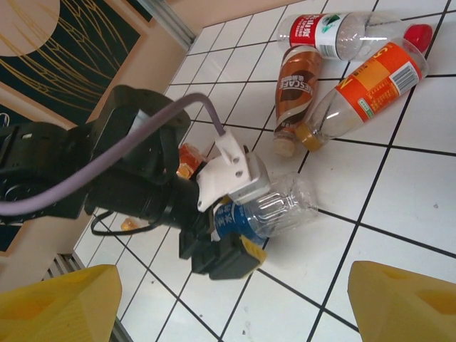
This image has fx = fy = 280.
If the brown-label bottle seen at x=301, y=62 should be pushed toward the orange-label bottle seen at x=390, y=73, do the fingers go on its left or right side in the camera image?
left
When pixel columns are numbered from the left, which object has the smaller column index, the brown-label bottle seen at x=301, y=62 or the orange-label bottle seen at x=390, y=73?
the brown-label bottle
